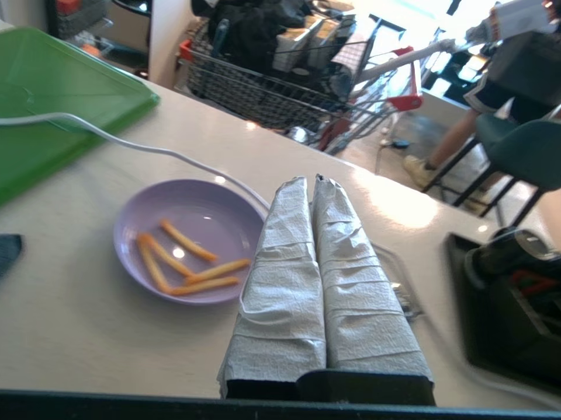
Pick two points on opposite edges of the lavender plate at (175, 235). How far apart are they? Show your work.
True size: about 16.2 cm
Edges: (119, 217), (242, 258)
Size in the image = sqrt((242 - 119)^2 + (258 - 217)^2) = 130 px
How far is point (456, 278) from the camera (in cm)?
59.0
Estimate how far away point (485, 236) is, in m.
0.701
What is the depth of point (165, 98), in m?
0.687
